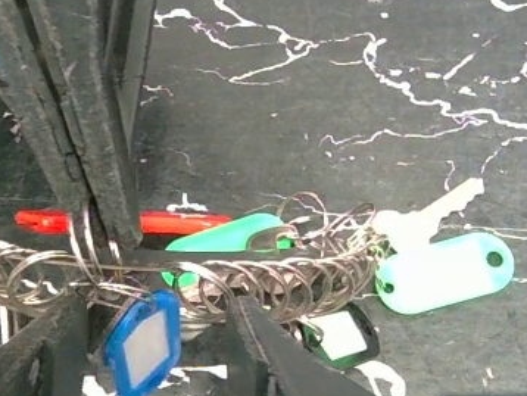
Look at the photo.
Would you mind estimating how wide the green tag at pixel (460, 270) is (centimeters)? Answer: 2.2 centimetres, roughly.
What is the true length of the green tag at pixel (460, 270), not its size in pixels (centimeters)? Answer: close to 4.8 centimetres
